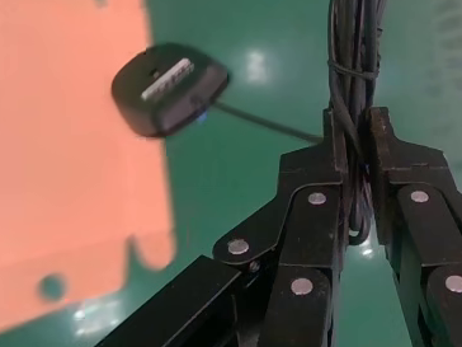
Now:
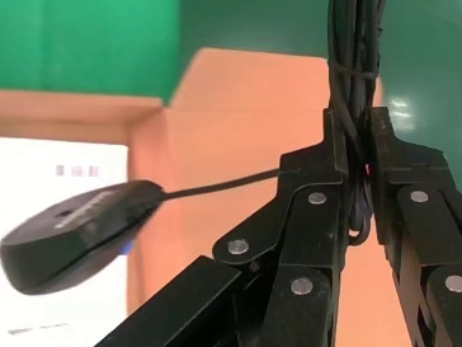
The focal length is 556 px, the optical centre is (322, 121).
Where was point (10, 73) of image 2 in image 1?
out of view
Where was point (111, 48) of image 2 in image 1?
out of view
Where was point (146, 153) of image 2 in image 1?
out of view
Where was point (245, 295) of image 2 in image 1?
on the gripper
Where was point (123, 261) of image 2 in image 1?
out of view
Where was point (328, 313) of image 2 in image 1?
on the gripper
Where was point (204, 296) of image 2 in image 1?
on the gripper
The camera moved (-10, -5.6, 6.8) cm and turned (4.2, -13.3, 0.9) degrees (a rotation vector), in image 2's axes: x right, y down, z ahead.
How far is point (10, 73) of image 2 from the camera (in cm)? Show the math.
In image 1: out of view, so can't triangulate
Depth by eye: about 38.1 cm
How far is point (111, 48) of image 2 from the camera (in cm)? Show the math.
In image 1: out of view, so can't triangulate
Depth by eye: about 43.7 cm
